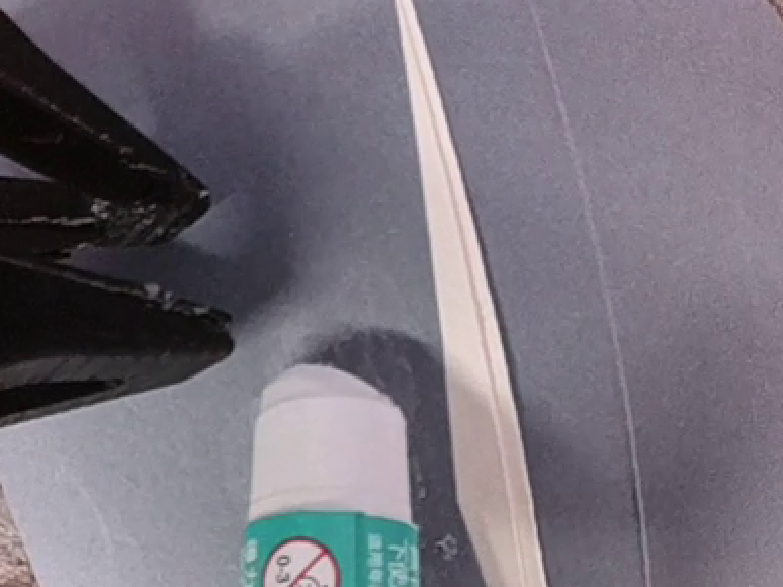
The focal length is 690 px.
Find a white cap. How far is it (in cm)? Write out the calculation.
Location: (328, 432)
Endpoints: (256, 441), (406, 443)
Span in the image = √((406 - 256)² + (443 - 441)²) = 150 px
Physical span ≈ 2.0 cm
Depth = focal length · physical span / span in the image = 690 · 2.0 / 150 = 9.2 cm
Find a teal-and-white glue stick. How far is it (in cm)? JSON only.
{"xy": [332, 553], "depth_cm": 7.8}
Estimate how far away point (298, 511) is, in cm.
8.1
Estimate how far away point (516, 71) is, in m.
0.092
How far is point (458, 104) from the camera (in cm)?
9.4
